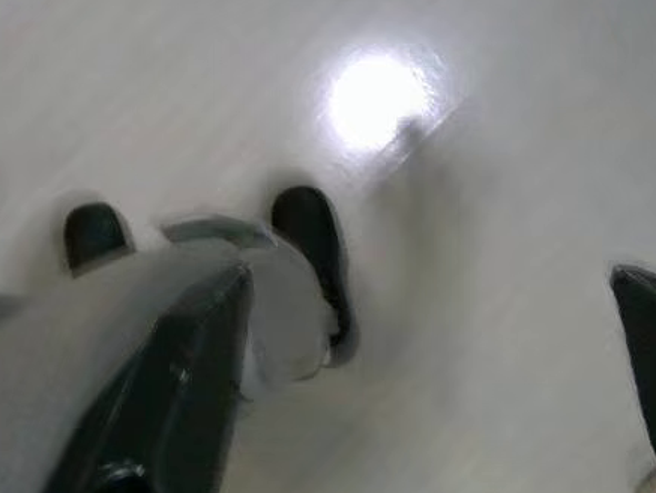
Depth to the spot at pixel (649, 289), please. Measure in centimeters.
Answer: Roughly 9.6 centimeters from the viewpoint.
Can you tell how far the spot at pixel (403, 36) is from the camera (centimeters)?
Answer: 61.2 centimeters, roughly.
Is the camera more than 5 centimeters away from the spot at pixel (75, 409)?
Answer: Yes.
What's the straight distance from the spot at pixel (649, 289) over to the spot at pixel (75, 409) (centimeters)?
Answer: About 8.5 centimeters apart.
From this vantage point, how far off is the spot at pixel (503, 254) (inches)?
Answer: Estimated at 24.4 inches.
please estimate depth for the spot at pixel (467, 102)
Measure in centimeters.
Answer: I'd say 60.2 centimeters.
